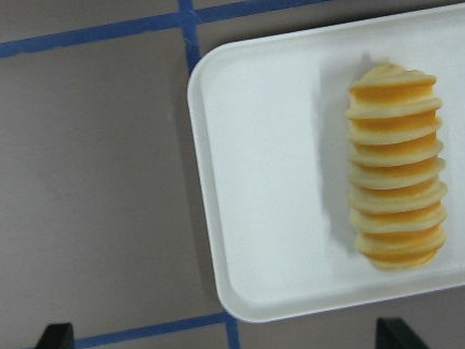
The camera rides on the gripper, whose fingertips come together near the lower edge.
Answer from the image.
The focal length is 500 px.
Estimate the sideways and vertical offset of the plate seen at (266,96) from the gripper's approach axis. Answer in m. The in-plane displacement from the gripper axis to the plate seen at (266,96) amounts to 0.046 metres to the right and 0.076 metres up.
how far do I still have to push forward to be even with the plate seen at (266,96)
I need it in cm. 20.6 centimetres.
